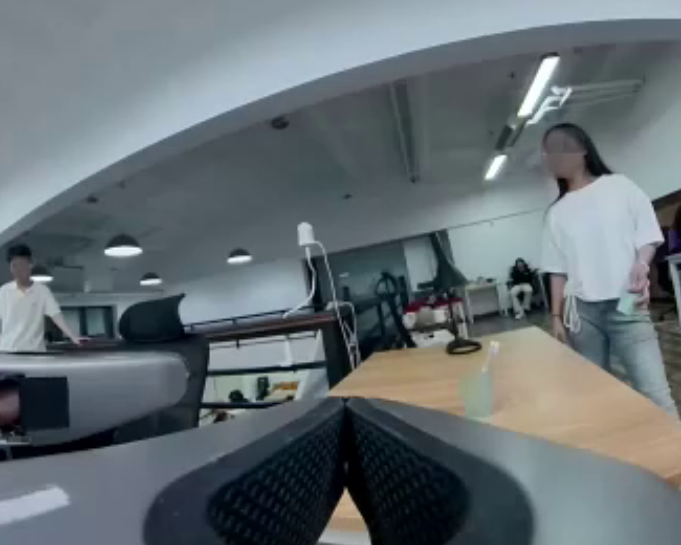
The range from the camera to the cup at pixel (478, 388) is 62.2 cm.
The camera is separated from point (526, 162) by 507.8 cm.
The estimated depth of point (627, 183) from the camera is 97.5 cm.
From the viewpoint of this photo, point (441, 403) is 75.0 cm away.
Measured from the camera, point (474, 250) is 521.8 cm away.
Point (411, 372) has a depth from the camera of 109.1 cm.
